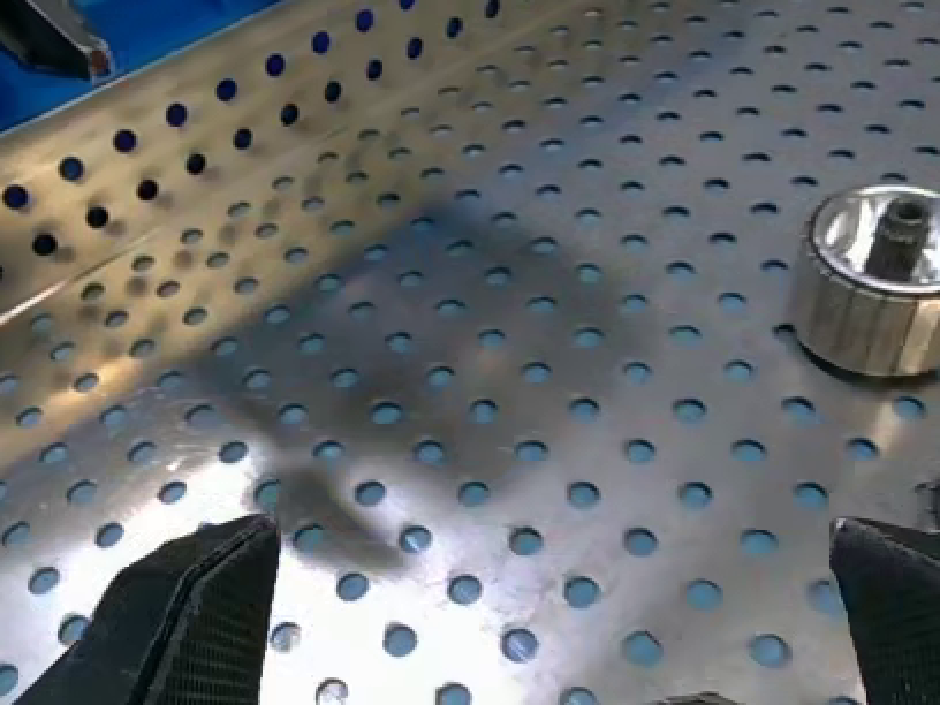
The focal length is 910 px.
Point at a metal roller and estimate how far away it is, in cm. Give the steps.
Position in the image: (899, 259)
Endpoints: (864, 373), (916, 189)
Size in the image = √((916 − 864)² + (373 − 189)²) = 191 px
Physical size ≈ 3.8 cm
Depth = focal length × physical size ÷ size in the image = 910 × 3.8 ÷ 191 = 18.1 cm
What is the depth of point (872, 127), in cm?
23.8
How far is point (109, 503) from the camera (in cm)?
19.2
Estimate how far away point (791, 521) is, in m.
0.170
